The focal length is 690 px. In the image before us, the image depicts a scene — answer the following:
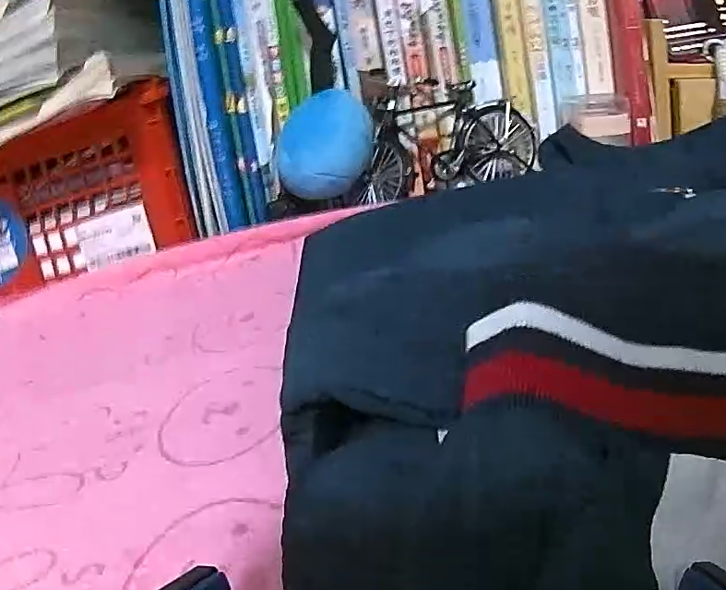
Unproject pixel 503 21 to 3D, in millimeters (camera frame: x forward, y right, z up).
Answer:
(513, 104, 220)

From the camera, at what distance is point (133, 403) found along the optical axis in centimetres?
29.6

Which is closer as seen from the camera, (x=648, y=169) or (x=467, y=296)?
(x=467, y=296)

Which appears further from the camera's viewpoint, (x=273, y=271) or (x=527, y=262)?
(x=273, y=271)

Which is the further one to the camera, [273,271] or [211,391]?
[273,271]

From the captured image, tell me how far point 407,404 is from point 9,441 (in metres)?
0.202

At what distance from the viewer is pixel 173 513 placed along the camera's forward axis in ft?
0.701

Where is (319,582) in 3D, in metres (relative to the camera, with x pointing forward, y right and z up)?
(0.160, -0.012, -0.070)

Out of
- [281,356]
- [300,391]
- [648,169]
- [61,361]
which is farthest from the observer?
[648,169]

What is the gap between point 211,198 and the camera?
495 mm

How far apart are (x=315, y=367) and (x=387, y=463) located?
4.8cm

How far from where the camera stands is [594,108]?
0.504 meters

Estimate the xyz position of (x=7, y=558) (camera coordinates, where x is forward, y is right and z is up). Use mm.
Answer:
(208, -129, -86)

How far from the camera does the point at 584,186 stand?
1.254 ft

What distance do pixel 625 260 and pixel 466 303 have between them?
0.204 feet

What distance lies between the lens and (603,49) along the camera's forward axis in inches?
19.86

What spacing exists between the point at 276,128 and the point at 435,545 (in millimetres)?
386

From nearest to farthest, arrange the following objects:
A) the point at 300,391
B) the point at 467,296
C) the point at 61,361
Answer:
the point at 300,391, the point at 467,296, the point at 61,361

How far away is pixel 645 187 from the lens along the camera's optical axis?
0.409m

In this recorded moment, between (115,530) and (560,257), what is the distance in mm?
192

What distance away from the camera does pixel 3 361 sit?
0.396m

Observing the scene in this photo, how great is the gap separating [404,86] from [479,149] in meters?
0.076

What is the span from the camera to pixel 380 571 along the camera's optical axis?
15.5 centimetres
